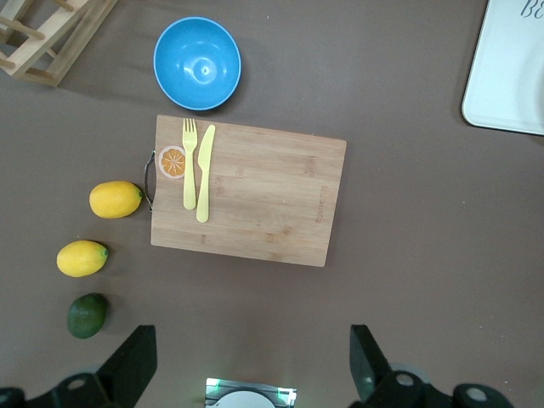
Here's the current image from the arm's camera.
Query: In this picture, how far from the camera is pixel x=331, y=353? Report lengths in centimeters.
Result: 68.1 cm
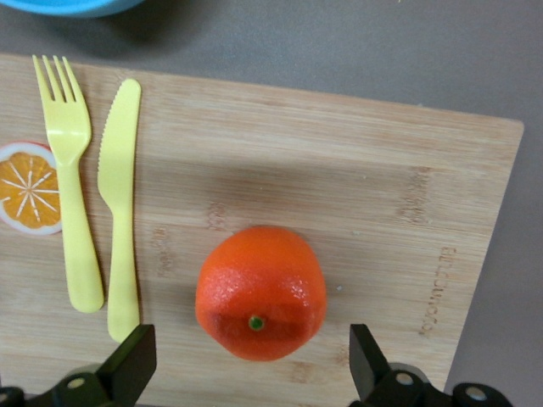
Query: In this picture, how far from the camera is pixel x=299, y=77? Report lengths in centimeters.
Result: 20.0 cm
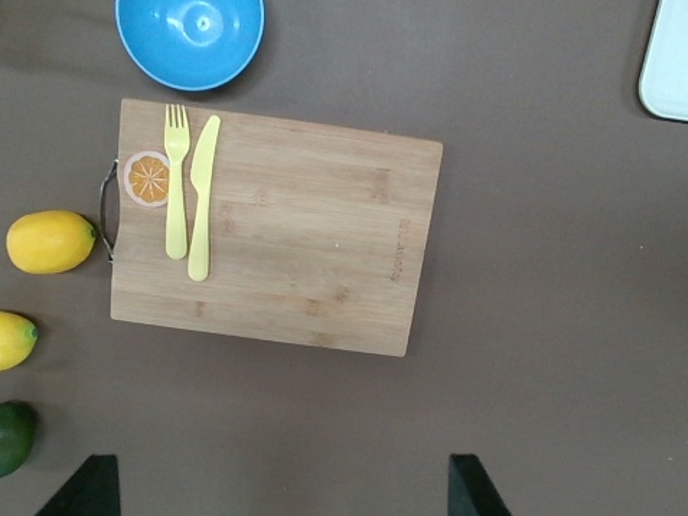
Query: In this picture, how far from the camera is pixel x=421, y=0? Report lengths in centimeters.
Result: 55.5 cm
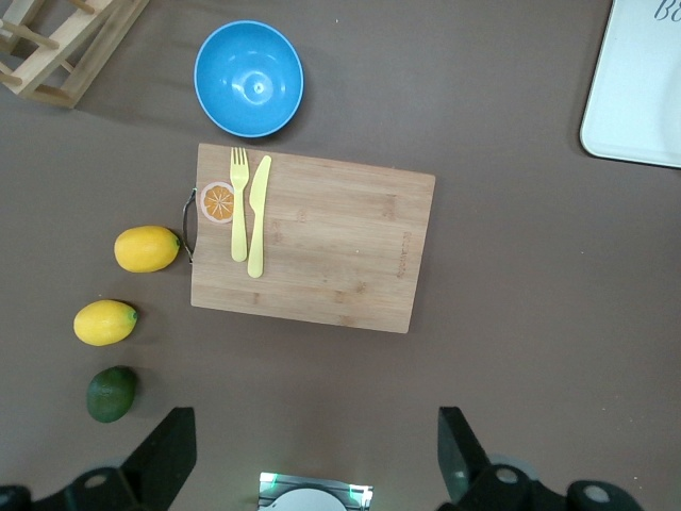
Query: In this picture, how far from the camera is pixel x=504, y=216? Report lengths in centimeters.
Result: 59.7 cm
